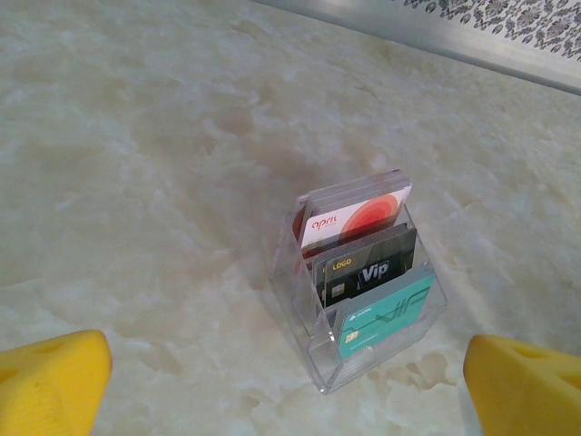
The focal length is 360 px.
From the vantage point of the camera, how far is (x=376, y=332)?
0.262m

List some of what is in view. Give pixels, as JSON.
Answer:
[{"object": "clear stand", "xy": [313, 337]}]

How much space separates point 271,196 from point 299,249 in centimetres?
9.3

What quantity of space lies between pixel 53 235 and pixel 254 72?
253mm

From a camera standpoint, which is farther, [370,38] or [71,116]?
[370,38]

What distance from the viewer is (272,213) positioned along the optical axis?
1.010 feet

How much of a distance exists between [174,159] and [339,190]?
0.486ft

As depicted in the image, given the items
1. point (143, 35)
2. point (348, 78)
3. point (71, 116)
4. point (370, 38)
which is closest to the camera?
point (71, 116)

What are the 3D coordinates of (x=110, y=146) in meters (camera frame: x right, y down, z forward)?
(-0.142, -0.060, 0.289)

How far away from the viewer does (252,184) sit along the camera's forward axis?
1.032 ft

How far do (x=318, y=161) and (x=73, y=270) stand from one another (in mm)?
227

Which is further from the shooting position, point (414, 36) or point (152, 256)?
point (414, 36)

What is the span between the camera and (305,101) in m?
0.384

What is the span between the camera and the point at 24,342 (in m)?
0.212

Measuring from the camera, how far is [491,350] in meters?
0.083

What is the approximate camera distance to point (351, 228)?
0.249 m

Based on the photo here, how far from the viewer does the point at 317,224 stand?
8.88 inches

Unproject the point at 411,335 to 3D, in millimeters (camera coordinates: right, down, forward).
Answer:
(101, 91, 282)
